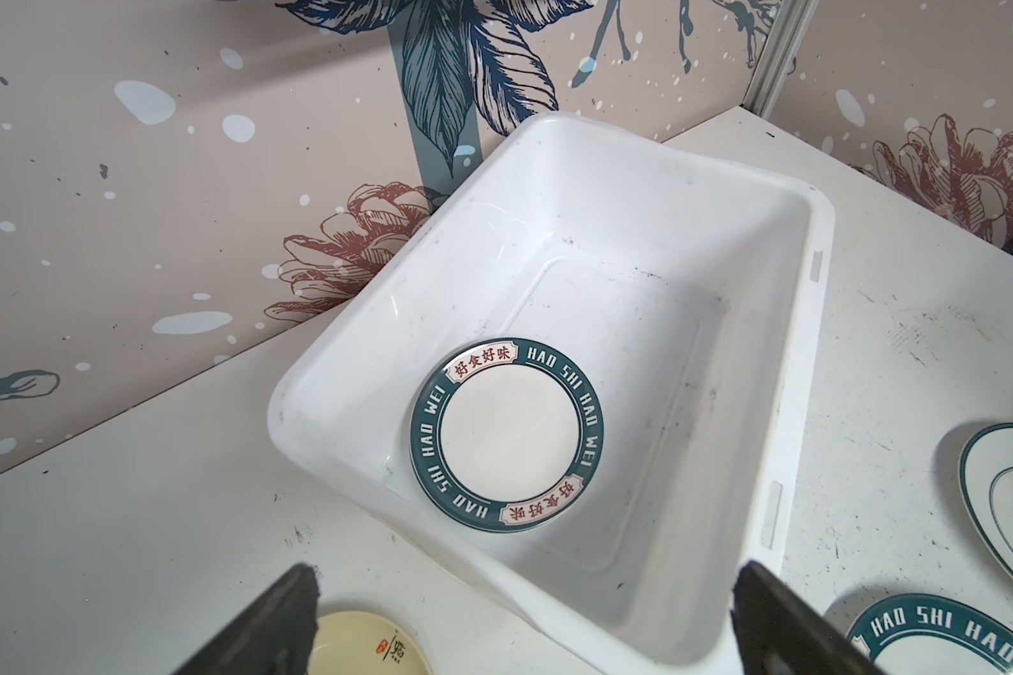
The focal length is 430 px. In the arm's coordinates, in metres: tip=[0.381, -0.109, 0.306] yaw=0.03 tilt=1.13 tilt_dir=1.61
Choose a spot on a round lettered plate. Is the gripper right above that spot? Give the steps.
Round lettered plate: at (506, 417)
Spot straight below the gripper: (528, 666)
Offset right in the image ~ -0.017 m
Offset up in the image ~ 0.183 m
Image right, in the arm's axes = (cos(yaw), sin(yaw)) = (cos(0.03), sin(0.03)) = (1.000, 0.030)
Image up, in the arm's axes = (-sin(yaw), cos(yaw)) = (-0.030, 1.000)
Move = offset right * image right + offset up * image up = -0.017 * (1.000, 0.030) + 0.183 * (-0.030, 1.000) = (-0.022, 0.182) m
Goal = tip + move = (0.381, -0.109) + (-0.022, 0.182) = (0.359, 0.073) m
Length of the move = sqrt((-0.022)**2 + 0.182**2) = 0.183 m
Lined up (within 0.02 m)? 0.183 >= 0.02, so no
